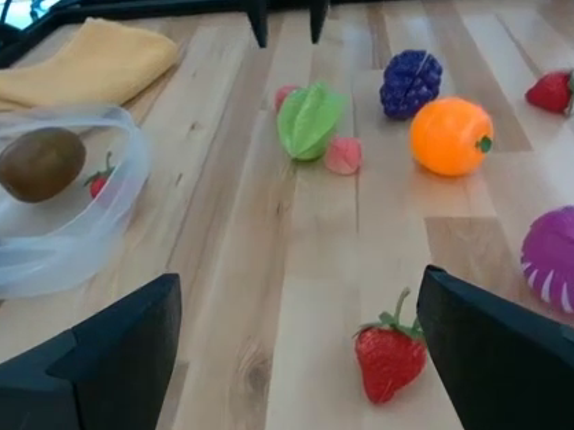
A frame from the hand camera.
Query: Can you confirm whether the brown kiwi is wider than 10 cm?
Result: nope
Query: The brown kiwi is the goal; which way does the yellow-orange cloth @ (116, 57) move relative to the camera: farther or closer?
Result: closer
Query: In the picture, does the path from the yellow-orange cloth @ (116, 57) to the brown kiwi go down or up?
Result: down
